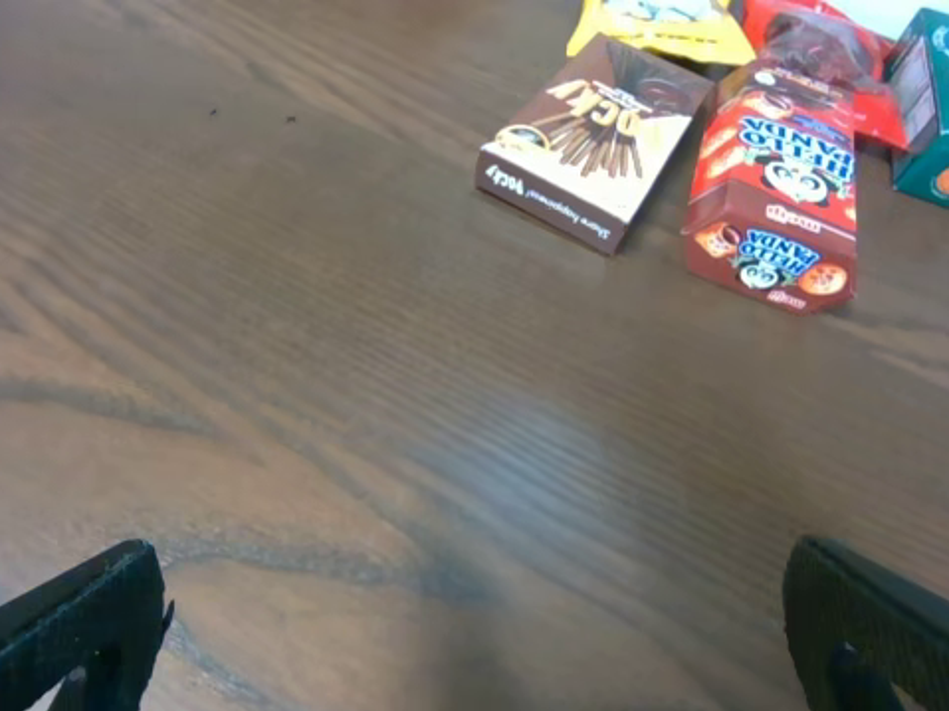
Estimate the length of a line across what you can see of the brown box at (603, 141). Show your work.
True size ≈ 7.2 cm
Endpoints: (535, 99), (660, 176)
Size in pixels = √((660 - 535)² + (176 - 99)²) = 147 px
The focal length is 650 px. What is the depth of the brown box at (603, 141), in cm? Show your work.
Depth = focal length · true size / size in pixels = 650 · 7.2 / 147 = 31.8 cm
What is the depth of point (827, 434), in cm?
25.8
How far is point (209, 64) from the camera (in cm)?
34.0
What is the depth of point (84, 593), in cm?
7.6
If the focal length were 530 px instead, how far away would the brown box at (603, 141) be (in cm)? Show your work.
Depth = focal length · true size / size in pixels = 530 · 7.2 / 147 = 26.0 cm
